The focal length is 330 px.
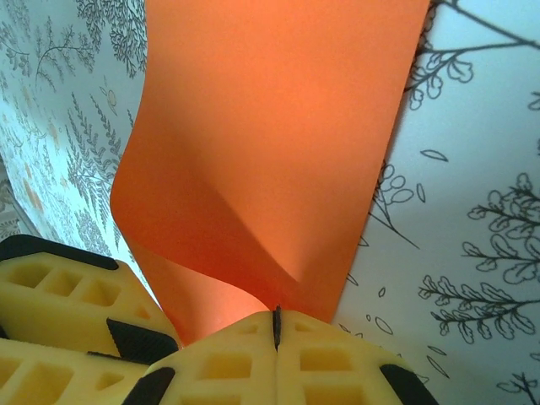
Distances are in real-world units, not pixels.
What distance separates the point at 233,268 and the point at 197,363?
5.8cm

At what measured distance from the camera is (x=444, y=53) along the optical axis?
0.055m

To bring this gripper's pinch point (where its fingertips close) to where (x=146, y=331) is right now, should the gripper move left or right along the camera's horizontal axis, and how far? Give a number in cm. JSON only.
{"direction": "left", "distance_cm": 4.0}

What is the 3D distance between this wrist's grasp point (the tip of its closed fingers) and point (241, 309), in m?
0.033

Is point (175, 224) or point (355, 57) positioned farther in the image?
point (175, 224)

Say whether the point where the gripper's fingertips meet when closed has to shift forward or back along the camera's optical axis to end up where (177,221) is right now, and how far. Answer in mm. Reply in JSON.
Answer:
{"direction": "forward", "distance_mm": 40}

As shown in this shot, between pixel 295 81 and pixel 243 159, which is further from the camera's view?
pixel 243 159

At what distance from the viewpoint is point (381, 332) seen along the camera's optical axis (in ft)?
0.273

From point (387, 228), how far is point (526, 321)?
0.030 m

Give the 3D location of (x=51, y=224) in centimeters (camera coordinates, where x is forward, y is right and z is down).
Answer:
(36.8, -24.9, 2.6)

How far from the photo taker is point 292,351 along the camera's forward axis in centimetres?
6.8

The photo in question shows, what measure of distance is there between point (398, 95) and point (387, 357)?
5.1 centimetres

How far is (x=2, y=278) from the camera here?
0.102 metres

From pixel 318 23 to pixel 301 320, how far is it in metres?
0.069

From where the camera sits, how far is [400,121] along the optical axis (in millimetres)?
64

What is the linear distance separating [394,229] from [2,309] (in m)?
0.115

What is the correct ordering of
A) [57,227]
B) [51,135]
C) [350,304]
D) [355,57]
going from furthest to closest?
1. [57,227]
2. [51,135]
3. [350,304]
4. [355,57]

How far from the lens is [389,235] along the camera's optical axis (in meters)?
0.073

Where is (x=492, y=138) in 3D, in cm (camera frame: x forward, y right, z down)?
(5.4, 3.7, -1.1)

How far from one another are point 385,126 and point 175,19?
7.5cm

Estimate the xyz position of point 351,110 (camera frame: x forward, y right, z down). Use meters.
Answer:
(0.071, 0.017, -0.020)

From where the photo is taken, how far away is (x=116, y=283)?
11.3 centimetres

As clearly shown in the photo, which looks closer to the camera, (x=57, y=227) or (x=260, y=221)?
(x=260, y=221)

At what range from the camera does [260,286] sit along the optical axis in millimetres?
114

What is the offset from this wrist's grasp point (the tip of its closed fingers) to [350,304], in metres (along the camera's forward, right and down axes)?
(-0.005, 0.020, -0.008)

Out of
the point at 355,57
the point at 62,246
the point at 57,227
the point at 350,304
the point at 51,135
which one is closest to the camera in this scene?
the point at 355,57

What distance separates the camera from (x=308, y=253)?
0.303 feet
